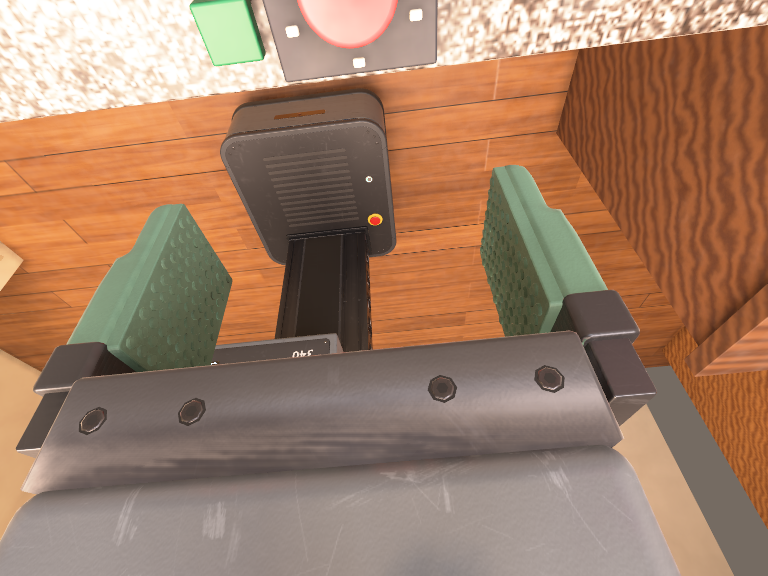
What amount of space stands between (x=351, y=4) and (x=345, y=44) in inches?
0.78

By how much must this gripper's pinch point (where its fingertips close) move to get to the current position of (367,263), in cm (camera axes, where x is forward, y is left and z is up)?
(107.1, 4.0, 5.9)

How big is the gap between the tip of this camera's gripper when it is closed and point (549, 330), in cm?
7.3

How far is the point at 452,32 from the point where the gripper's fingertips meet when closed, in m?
0.206

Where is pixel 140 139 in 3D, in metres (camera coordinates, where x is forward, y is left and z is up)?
(1.225, 0.796, 0.486)

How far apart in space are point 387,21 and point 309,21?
1.72 inches

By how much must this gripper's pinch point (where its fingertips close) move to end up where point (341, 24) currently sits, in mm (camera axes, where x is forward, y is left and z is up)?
(82, 11, 128)

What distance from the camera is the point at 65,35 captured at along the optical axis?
24.3 cm

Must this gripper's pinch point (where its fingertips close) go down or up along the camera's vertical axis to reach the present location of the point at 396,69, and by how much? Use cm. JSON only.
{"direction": "up", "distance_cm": 13.7}

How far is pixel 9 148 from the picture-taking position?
1225mm

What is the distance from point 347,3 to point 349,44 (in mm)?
20

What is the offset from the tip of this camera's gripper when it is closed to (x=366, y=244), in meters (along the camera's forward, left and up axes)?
(1.123, 0.045, 0.125)

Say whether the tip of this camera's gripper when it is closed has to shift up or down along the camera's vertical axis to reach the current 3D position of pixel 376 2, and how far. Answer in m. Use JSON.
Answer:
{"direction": "up", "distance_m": 0.135}

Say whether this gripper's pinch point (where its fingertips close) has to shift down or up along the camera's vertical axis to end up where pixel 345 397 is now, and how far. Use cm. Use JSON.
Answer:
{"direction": "down", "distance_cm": 3.8}

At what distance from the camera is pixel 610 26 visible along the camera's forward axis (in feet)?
0.839

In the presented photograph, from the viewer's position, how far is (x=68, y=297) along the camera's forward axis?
1.816 m

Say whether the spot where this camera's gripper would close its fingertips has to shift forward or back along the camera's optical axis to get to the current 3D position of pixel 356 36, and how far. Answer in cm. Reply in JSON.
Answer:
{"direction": "forward", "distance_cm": 8.6}

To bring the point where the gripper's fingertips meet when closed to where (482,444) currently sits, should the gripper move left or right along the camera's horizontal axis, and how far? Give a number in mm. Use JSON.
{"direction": "right", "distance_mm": 28}

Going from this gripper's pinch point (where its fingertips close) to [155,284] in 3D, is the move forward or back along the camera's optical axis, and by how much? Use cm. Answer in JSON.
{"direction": "back", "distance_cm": 3.1}

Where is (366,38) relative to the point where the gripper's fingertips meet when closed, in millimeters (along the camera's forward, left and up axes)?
(88, -3, 124)
